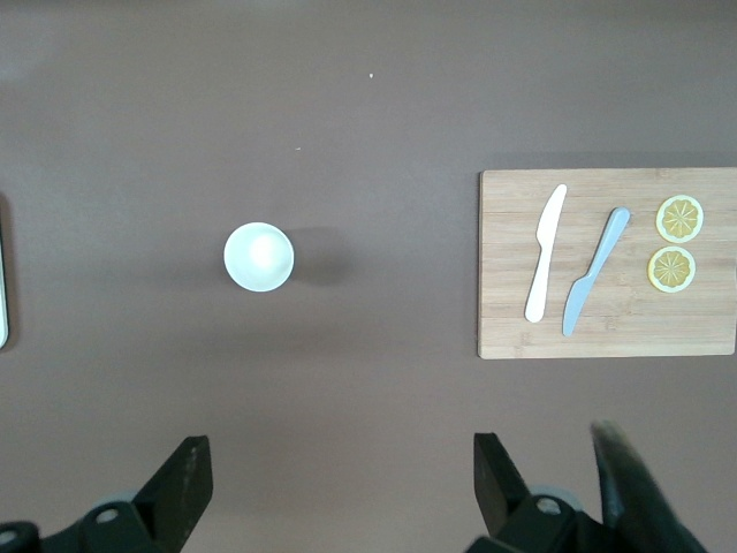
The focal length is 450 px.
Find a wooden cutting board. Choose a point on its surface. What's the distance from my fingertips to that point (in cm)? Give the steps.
Where the fingertips would meet: pixel (342, 440), depth ≈ 16.4 cm
Wooden cutting board: pixel (630, 319), depth ≈ 56.2 cm
Ahead = object depth - fingertip depth = 56.2 - 16.4 = 39.8 cm
Right of the fingertips ≈ 34.0 cm
Down from the fingertips ≈ -0.7 cm
Straight-line distance = √(ahead² + right² + down²) = √(39.8² + 34.0² + (-0.7)²) = 52.4 cm
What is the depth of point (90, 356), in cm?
58.4
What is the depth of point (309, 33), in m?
0.540
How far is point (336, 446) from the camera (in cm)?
59.4
